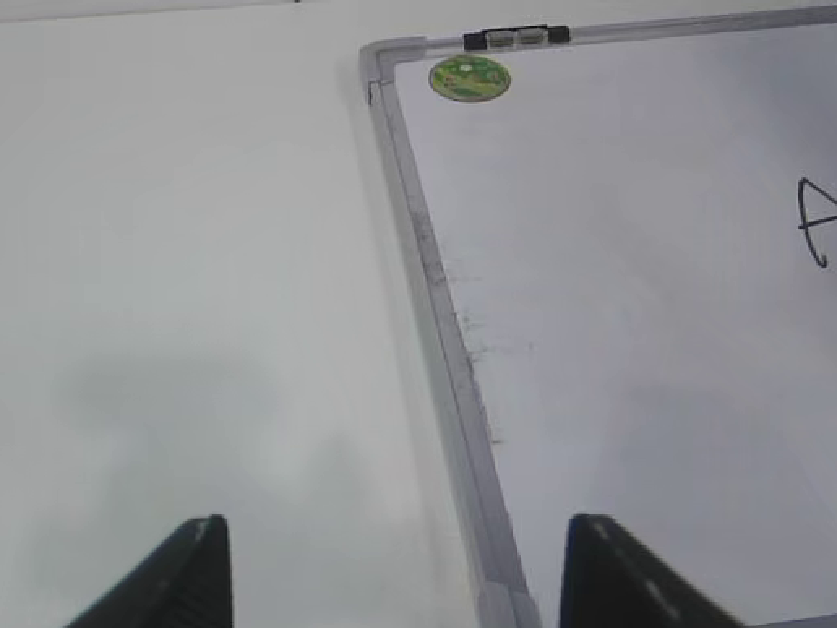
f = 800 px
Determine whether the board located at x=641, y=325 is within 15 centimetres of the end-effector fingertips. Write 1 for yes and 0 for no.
0
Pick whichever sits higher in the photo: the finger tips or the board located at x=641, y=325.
the board located at x=641, y=325
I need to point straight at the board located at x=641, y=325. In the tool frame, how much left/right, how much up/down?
right: 12.6 centimetres and down: 5.3 centimetres
